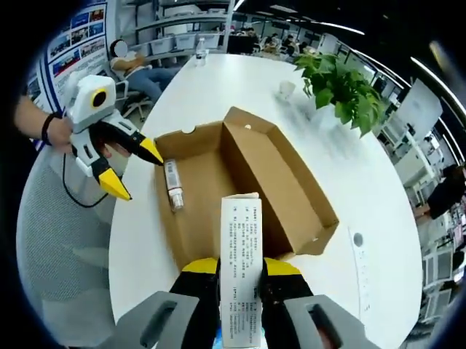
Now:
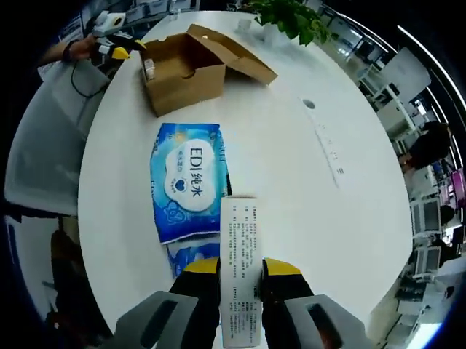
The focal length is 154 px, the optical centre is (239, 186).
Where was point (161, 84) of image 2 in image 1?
hidden
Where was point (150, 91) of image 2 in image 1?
hidden
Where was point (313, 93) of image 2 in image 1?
[362, 215]
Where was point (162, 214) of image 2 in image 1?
out of view
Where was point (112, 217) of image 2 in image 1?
out of view
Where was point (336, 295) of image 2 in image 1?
out of view
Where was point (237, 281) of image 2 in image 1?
moved
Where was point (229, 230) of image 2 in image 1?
moved
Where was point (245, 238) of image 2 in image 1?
moved
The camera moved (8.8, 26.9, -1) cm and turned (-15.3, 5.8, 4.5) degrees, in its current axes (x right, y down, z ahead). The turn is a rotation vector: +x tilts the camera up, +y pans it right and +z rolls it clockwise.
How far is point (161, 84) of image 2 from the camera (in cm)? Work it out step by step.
Same point in image 1: hidden, so can't triangulate
Estimated depth ~ 19.7 cm
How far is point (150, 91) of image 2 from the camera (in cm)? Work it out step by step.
Same point in image 1: hidden, so can't triangulate
Estimated depth ~ 19.6 cm
